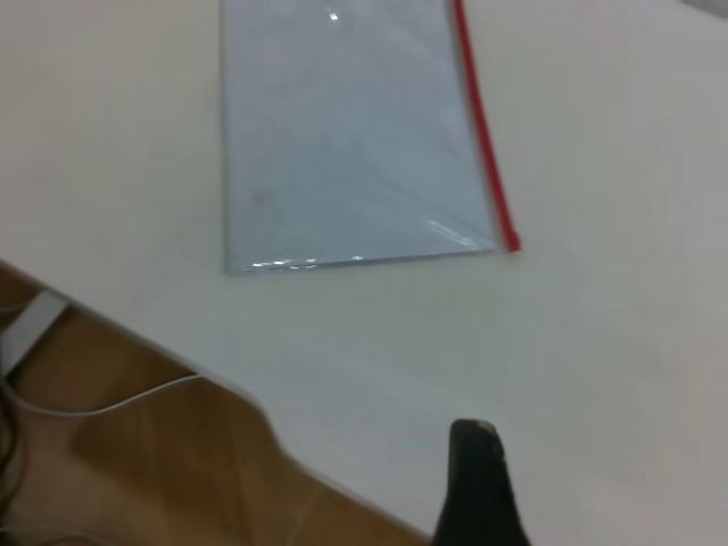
> Compared to the bag near (342,137), how much farther from the lens is point (106,441)?
727 millimeters
> How far would I have to move to get from point (487,283) to the bag near (342,137) in a straight line?
184 millimeters
> what depth is point (52,201) at
567 millimeters
> How far does point (453,386) sit from point (192,27)?
422 millimeters
> How far is point (453,386) from where the picture was taken?
506 millimeters
> Give the depth of point (547,113) relative to the camera.
634 millimeters
> What's the depth to point (35,329)?
1393 millimeters
> Depth check: is point (487,283) in front of point (192,27) from the camera's point of view? True or false?
true
